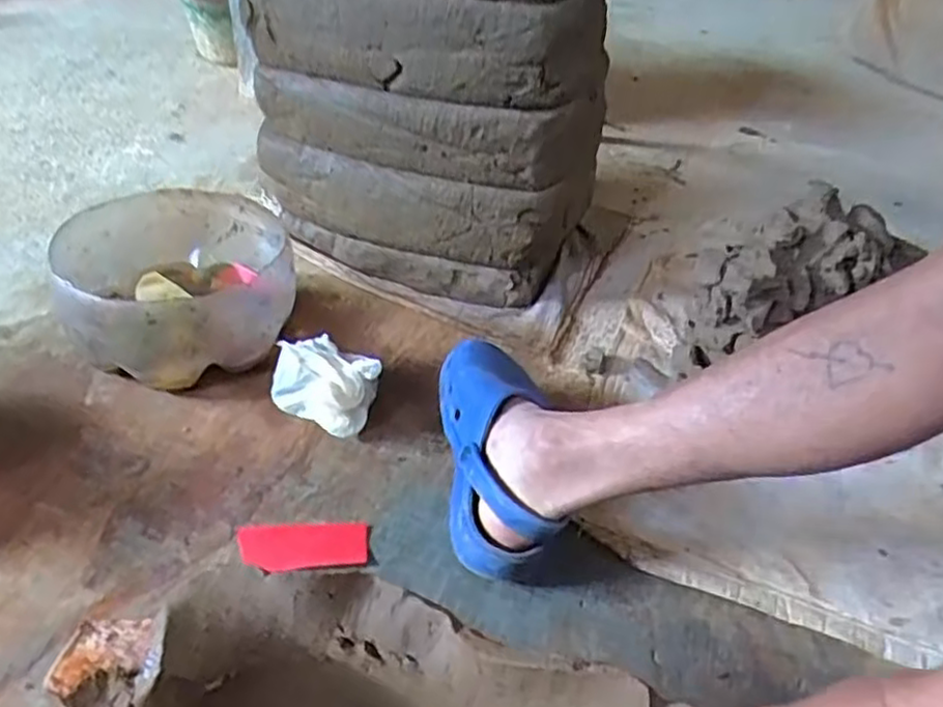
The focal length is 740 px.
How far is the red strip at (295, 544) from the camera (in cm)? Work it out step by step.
Opposite edges: (238, 549), (369, 545)
Real span: about 11.7 cm
Span in pixels = sqrt((369 - 238)^2 + (549 - 545)^2) = 131 px
Depth = focal length * real span / span in pixels = 740 * 11.7 / 131 = 66.1 cm
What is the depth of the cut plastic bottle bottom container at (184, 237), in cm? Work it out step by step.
Opposite edges: (50, 288), (296, 288)
Real span: about 27.7 cm
Span in pixels = 296 - 50 = 246 px
Depth = focal length * real span / span in pixels = 740 * 27.7 / 246 = 83.3 cm
